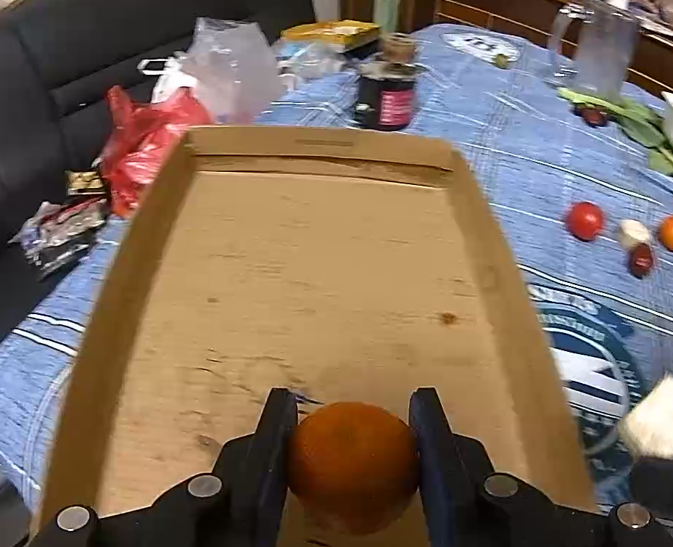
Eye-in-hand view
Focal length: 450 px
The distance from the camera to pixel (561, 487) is 154 millimeters.
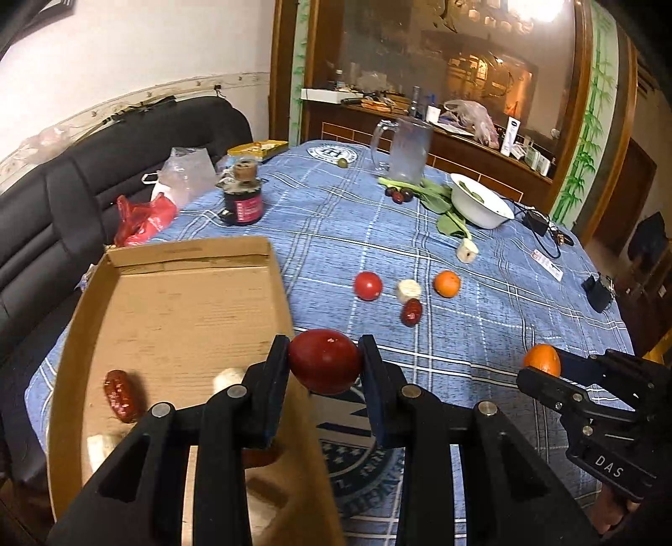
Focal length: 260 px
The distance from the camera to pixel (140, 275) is 248 millimeters.
